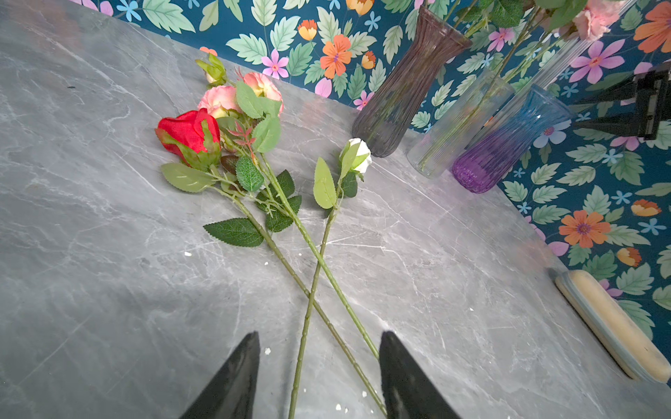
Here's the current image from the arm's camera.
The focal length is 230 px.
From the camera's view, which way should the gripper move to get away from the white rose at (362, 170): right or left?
left
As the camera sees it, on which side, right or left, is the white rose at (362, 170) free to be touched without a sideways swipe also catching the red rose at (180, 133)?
right
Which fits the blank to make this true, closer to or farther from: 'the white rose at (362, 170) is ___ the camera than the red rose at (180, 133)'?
farther from
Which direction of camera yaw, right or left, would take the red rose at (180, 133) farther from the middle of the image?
right
